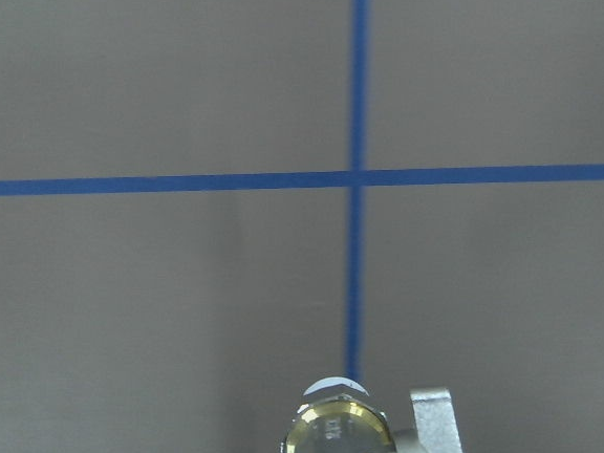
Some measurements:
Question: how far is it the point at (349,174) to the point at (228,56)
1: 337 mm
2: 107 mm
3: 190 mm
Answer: 2: 107 mm

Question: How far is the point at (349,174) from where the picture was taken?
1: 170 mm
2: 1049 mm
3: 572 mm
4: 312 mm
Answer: 4: 312 mm

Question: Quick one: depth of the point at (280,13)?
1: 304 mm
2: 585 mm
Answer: 1: 304 mm

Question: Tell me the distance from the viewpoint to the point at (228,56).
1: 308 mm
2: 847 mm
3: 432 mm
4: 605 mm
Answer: 1: 308 mm

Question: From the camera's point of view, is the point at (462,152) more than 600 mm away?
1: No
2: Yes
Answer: 1: No

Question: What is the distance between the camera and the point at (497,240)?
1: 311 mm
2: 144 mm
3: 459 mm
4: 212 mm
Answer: 1: 311 mm

